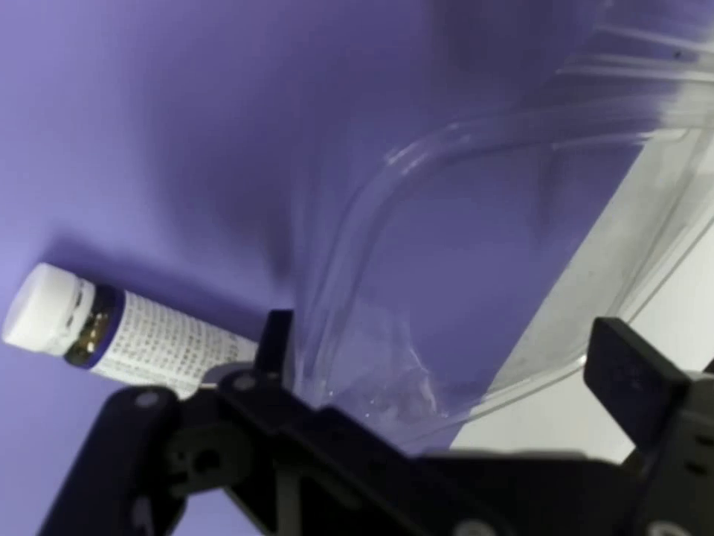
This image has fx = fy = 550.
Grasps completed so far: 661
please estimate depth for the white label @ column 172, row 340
Around 152 mm.
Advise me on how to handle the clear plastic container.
Grip it lightly to avoid crushing it
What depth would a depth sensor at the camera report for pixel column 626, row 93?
Around 196 mm.
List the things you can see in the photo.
Capped bottle, clear plastic container, purple surface, black gripper
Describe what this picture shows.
A black gripper is over a clear plastic container on a purple surface, with a small white-capped bottle lying on its side nearby.
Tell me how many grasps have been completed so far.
So far, 661 grasps have been completed.
